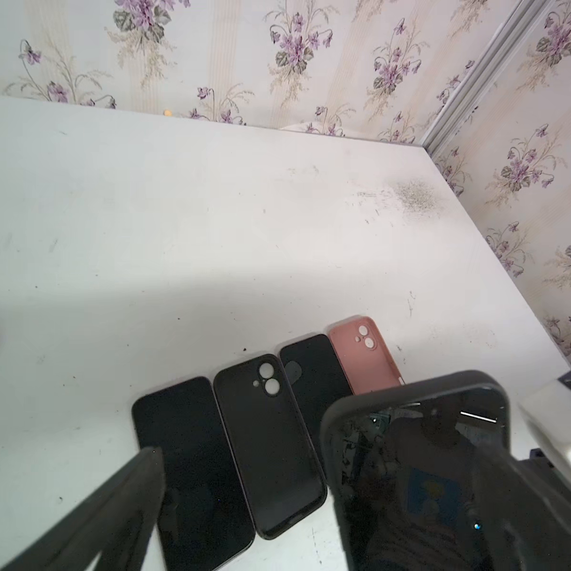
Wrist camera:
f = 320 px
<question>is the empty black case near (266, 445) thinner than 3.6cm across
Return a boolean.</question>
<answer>False</answer>
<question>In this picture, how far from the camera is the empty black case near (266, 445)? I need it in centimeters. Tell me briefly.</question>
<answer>Around 32.2cm.</answer>
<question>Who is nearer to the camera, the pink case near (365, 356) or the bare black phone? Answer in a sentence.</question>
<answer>It looks like the bare black phone is nearer.</answer>
